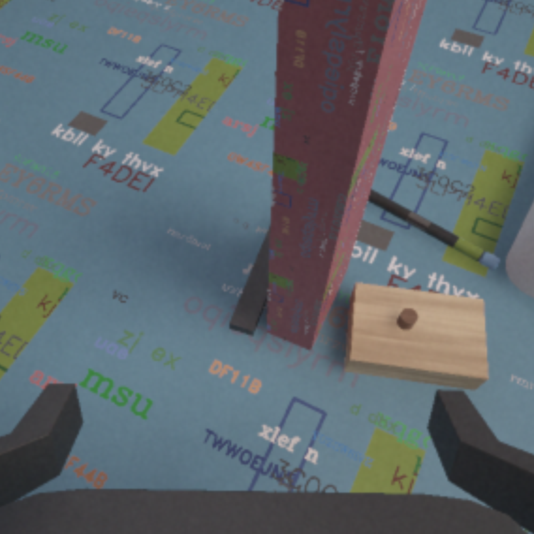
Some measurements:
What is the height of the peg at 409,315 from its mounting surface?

0.008 m.

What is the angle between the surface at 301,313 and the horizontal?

90 deg.

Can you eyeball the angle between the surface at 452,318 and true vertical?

90 deg.

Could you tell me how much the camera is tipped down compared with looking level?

58 deg.

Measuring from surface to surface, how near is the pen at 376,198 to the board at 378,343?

0.031 m.

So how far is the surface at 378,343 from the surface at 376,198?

0.101 m.

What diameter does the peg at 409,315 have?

0.009 m.

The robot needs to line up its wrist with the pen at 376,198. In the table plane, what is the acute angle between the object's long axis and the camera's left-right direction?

37 deg.

